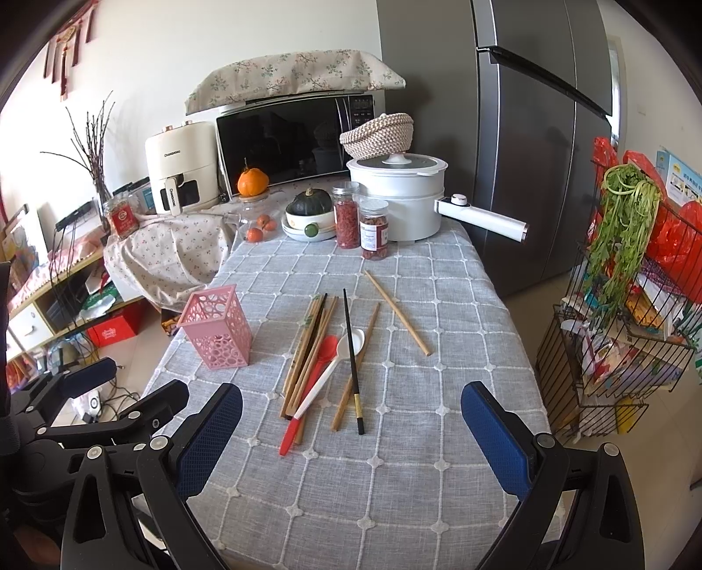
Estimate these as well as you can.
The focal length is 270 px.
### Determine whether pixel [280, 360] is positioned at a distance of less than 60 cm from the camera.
yes

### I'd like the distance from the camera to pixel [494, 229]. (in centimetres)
Estimated at 47.7 cm.

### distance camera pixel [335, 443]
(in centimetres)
About 27.6 cm.

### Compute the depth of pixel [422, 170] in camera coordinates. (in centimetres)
Its depth is about 48.1 cm.

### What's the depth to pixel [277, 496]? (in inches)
8.8 in, roughly.

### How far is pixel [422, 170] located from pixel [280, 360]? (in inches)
About 17.3 in.

